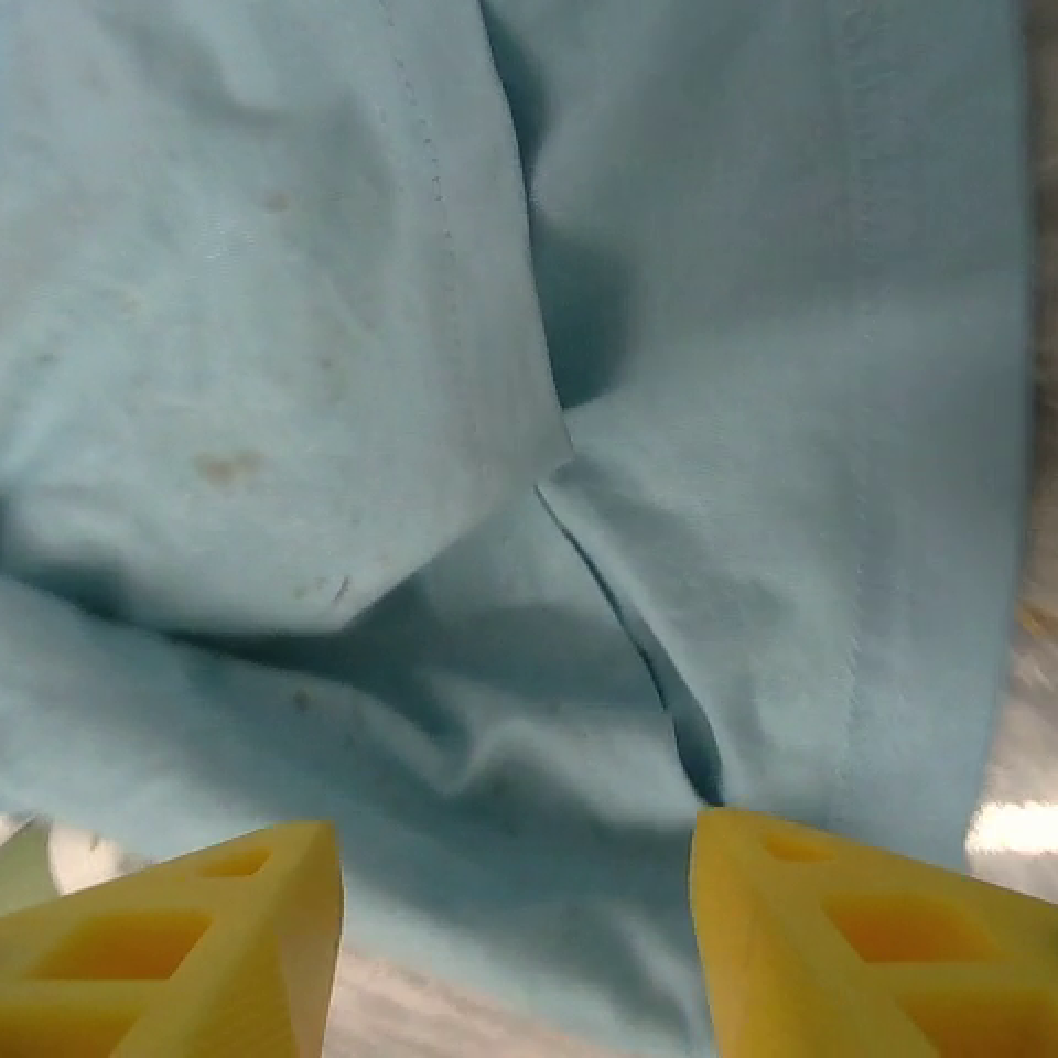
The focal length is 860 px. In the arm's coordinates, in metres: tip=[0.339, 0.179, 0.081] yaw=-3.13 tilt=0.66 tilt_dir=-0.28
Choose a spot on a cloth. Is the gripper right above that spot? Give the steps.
Cloth: at (474, 563)
Where the gripper would land: (731, 665)
Offset right in the picture ~ -0.049 m
Offset up in the picture ~ 0.011 m
Picture right, in the arm's axes = (cos(yaw), sin(yaw)) = (cos(-3.13), sin(-3.13)) = (-1.000, -0.012)
Picture up, in the arm's axes = (-sin(yaw), cos(yaw)) = (0.012, -1.000)
Move = offset right * picture right + offset up * picture up = -0.049 * (-1.000, -0.012) + 0.011 * (0.012, -1.000) = (0.049, -0.010) m
Goal = tip + move = (0.339, 0.179) + (0.049, -0.010) = (0.388, 0.169) m
Distance to move = sqrt(0.049**2 + (-0.010)**2) = 0.050 m
Lined up (within 0.02 m)? 0.050 >= 0.02, so no
